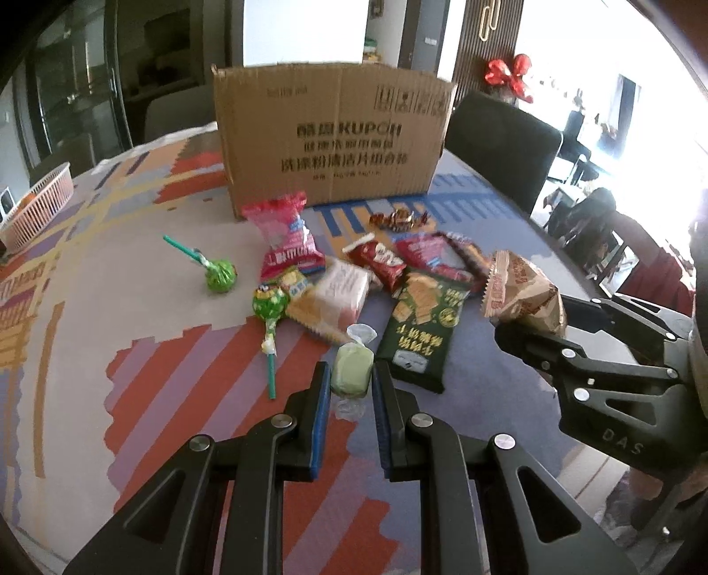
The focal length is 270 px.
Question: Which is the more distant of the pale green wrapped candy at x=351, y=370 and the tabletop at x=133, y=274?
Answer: The tabletop.

